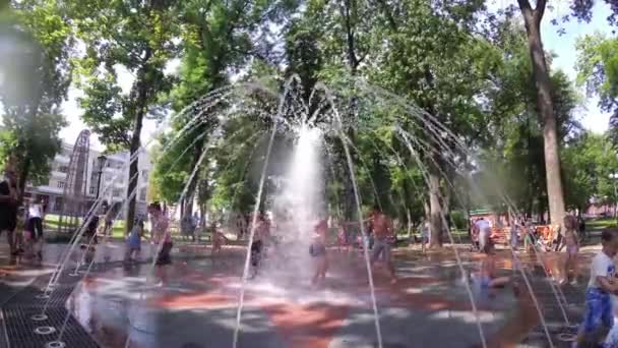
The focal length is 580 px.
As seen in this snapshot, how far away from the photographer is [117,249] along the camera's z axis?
23500mm

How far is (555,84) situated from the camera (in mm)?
45906

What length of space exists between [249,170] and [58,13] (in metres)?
25.4

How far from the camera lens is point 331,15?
35.9 meters

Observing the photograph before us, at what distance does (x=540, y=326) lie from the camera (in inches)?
324

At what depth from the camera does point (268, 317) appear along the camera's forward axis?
341 inches

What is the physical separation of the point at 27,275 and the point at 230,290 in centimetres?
479

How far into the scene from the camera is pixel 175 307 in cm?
948

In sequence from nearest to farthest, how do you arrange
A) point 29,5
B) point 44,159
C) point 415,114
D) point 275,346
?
point 275,346 → point 29,5 → point 415,114 → point 44,159

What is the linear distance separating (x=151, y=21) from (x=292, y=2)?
17831 millimetres

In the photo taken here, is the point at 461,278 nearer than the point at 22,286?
No

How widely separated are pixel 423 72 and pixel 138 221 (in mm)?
16370

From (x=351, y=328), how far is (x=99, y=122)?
82.1 ft

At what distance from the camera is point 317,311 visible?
9.21 meters

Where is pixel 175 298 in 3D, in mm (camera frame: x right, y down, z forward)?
(-2413, 2248, 10477)

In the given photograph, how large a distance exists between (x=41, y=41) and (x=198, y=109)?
14.7 m

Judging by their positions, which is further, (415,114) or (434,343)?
(415,114)

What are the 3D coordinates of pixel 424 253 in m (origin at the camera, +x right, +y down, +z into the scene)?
(5.16, 3.57, 25.97)

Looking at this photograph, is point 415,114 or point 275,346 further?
point 415,114

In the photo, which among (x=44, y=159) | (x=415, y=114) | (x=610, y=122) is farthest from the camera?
(x=44, y=159)

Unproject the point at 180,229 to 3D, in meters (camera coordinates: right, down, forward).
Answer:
(-8.63, 3.72, 38.94)

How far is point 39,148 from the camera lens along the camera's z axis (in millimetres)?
43438

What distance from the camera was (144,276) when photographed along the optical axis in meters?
14.1
